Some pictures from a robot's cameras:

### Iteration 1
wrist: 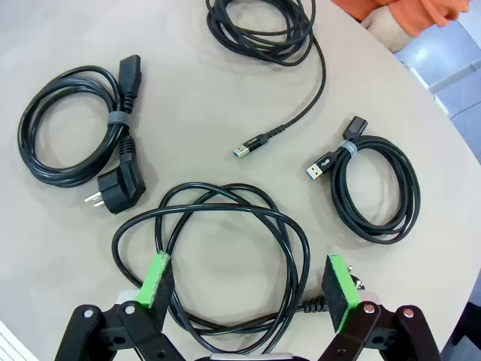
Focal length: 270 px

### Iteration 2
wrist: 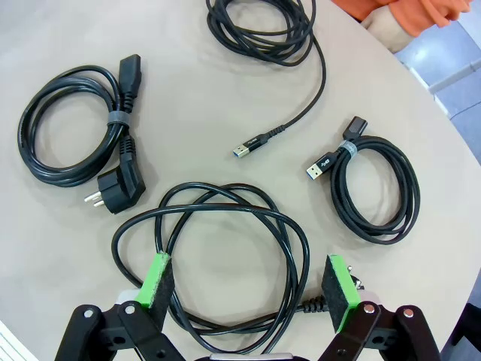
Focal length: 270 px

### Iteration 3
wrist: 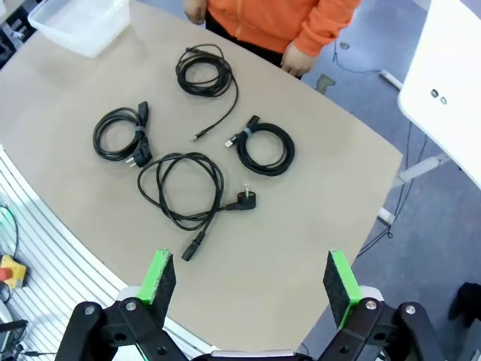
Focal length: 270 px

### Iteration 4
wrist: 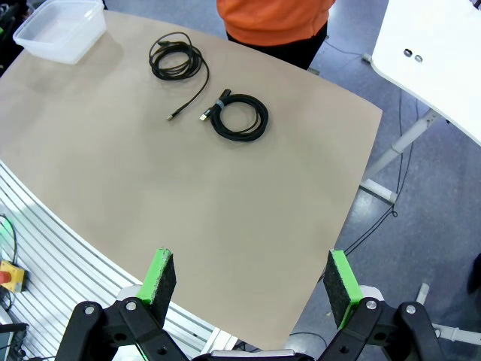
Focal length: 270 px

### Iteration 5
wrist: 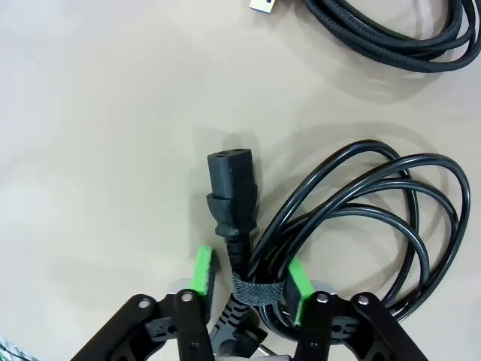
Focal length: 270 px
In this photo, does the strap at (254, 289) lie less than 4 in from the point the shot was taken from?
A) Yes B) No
B) No
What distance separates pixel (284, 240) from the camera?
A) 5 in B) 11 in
A) 5 in
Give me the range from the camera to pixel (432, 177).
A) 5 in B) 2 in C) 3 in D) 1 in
A) 5 in
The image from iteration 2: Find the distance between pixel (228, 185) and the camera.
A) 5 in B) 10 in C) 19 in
B) 10 in
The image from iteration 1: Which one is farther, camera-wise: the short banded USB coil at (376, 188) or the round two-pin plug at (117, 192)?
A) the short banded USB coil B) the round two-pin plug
A) the short banded USB coil
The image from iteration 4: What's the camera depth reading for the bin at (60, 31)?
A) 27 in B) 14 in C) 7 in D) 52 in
A) 27 in
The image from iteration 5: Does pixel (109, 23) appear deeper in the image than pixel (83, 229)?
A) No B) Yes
A) No
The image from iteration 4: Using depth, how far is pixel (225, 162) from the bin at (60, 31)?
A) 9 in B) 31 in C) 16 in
B) 31 in
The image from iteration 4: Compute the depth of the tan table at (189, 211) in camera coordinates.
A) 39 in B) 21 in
B) 21 in
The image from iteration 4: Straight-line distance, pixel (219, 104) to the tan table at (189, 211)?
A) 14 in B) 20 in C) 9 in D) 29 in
C) 9 in
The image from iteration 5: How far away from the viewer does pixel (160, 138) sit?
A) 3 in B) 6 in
B) 6 in
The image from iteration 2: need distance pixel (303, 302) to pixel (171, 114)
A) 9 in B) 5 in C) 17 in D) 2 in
A) 9 in
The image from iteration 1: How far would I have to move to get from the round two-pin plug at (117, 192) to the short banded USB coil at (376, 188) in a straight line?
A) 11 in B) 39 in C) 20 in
A) 11 in
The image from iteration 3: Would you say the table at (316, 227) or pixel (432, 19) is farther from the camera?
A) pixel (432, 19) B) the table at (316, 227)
A) pixel (432, 19)
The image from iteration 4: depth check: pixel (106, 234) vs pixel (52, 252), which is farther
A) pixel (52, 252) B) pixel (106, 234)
A) pixel (52, 252)
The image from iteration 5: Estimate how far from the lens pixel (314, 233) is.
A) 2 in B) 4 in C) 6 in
C) 6 in
